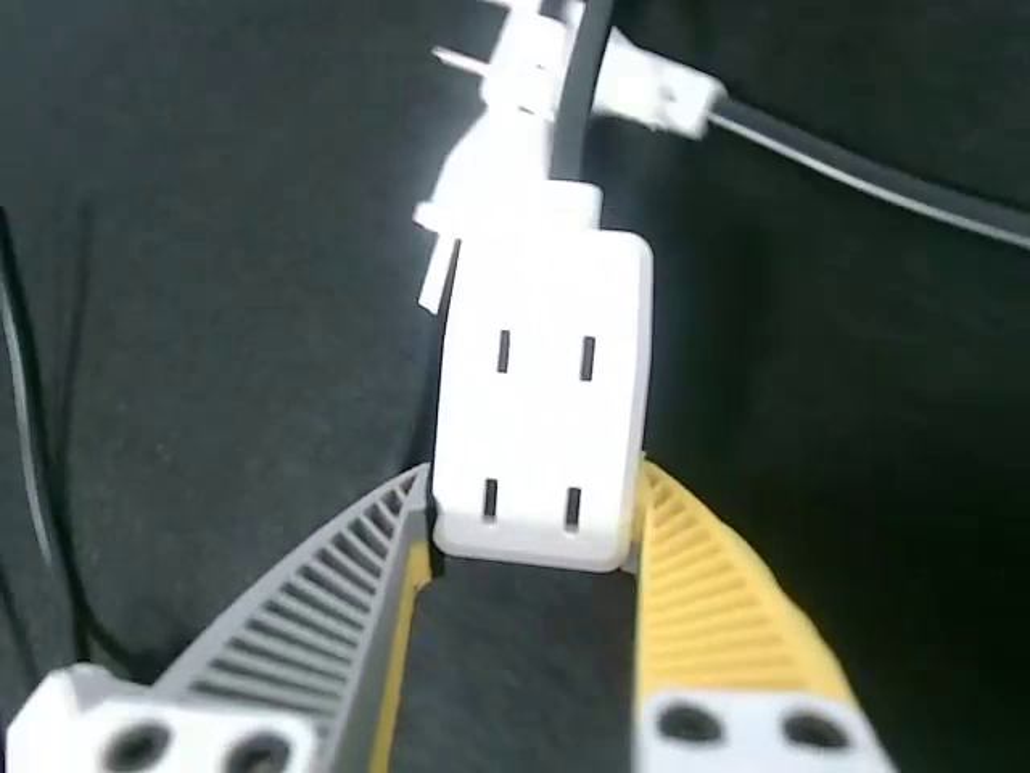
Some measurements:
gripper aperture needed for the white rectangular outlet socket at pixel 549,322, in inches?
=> 1.1 inches
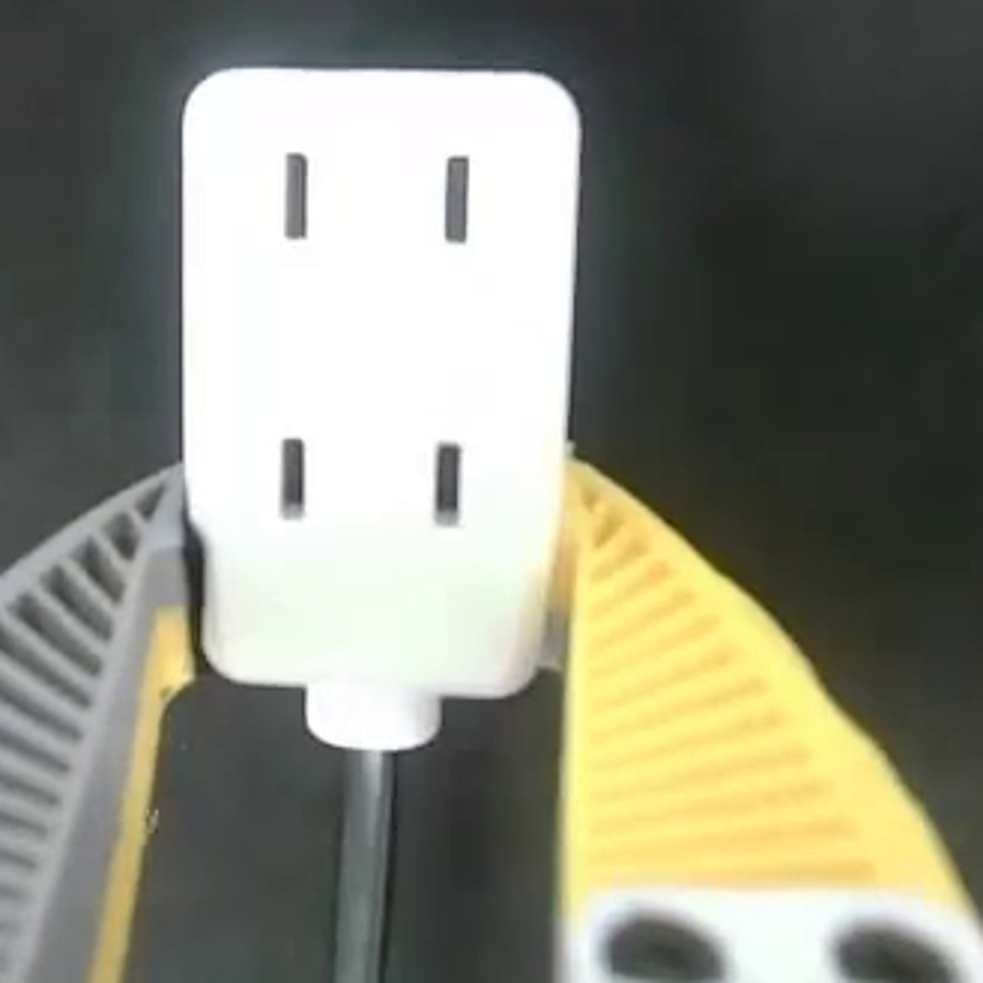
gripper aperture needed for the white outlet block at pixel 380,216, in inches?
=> 1.2 inches
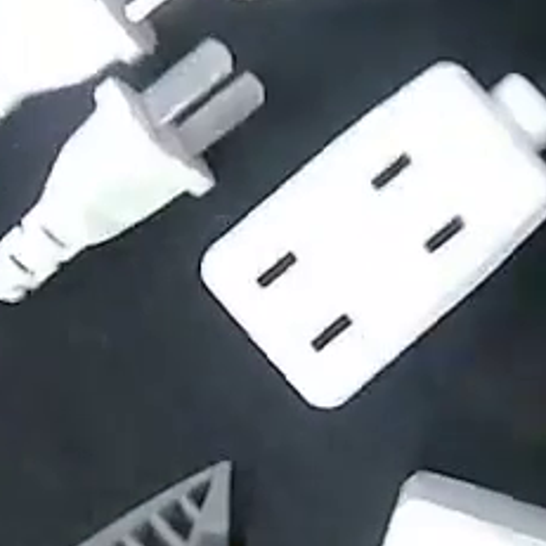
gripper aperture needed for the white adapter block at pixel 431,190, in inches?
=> 1.1 inches
